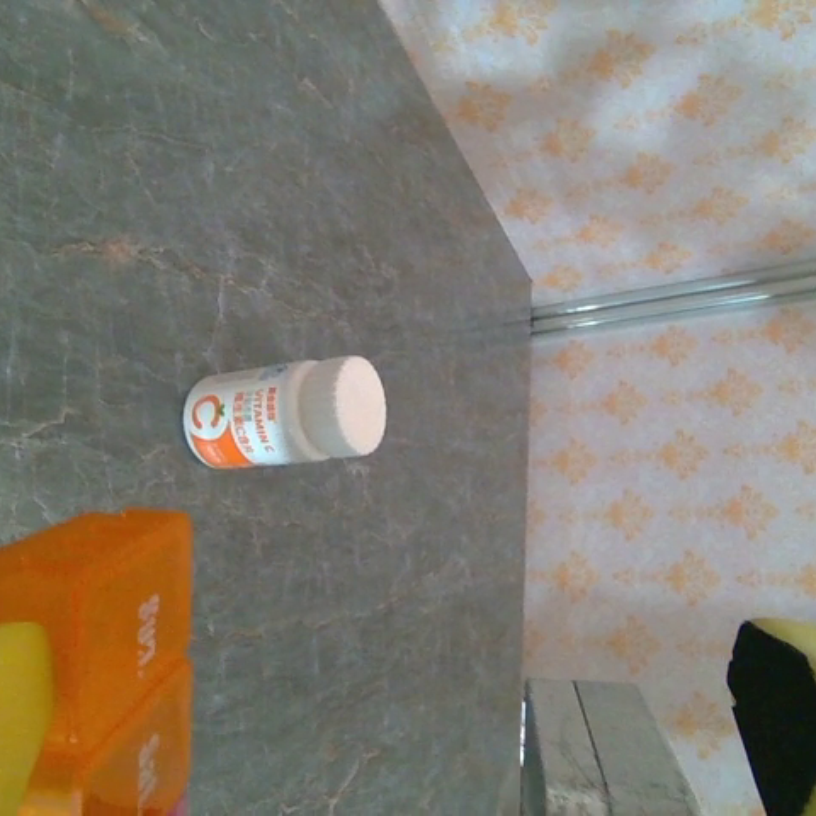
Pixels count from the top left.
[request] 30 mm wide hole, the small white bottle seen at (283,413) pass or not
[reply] no
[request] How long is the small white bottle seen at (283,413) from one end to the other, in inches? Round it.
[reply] about 4 in
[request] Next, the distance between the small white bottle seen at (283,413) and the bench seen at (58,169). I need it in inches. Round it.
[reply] about 5 in
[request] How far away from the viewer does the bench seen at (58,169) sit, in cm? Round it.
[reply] about 25 cm
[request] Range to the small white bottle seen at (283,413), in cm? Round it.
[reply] about 27 cm
